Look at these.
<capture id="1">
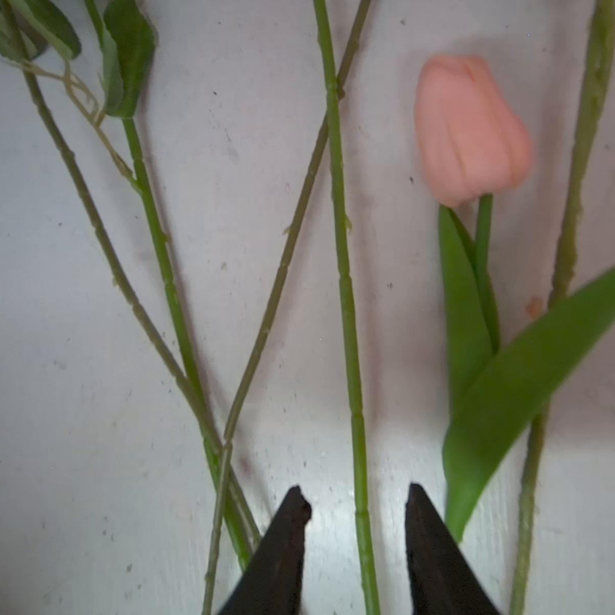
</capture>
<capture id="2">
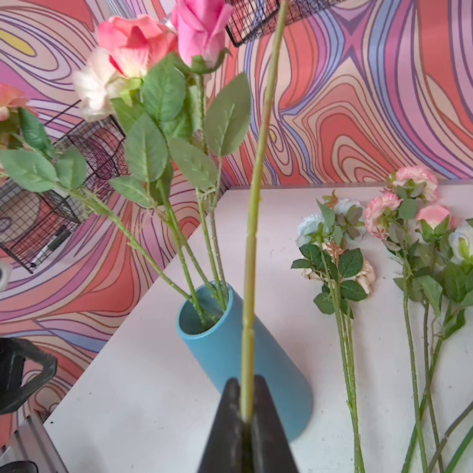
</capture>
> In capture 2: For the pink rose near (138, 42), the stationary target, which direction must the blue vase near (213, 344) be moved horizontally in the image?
left
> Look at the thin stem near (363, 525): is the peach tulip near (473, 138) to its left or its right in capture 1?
right
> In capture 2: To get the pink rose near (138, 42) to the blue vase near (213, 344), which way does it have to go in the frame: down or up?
down
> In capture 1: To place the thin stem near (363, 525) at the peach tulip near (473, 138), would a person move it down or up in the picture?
up
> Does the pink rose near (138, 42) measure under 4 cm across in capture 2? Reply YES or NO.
NO
